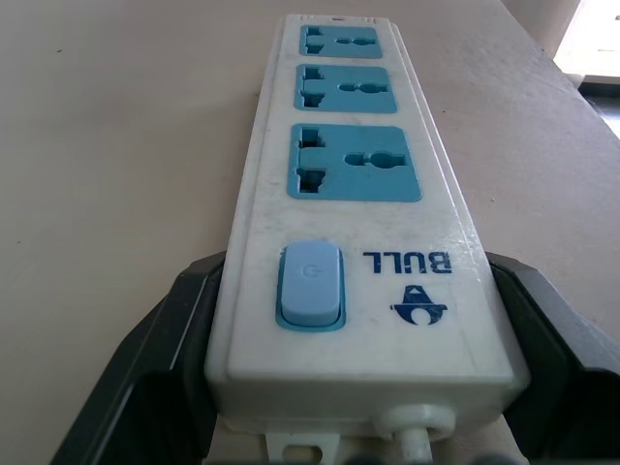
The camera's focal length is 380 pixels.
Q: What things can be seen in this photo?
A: A power strip, two dark gripper fingers and a pale flat surface are in view.
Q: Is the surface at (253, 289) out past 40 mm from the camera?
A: Yes.
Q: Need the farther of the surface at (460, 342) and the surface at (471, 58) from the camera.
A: The surface at (471, 58).
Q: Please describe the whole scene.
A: A white power strip with blue sockets and a blue switch sits between two dark gripper fingers. Its printed brand name and logo appear upside down from this view. Behind it is a plain, pale surface, with a brighter area at the upper right.
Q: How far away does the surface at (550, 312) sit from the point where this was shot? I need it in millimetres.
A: 65 mm.
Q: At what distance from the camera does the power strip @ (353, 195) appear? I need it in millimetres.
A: 93 mm.
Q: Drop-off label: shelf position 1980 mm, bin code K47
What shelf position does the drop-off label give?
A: The label gives a shelf position of 1980 mm.
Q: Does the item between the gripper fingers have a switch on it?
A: Yes, it does.
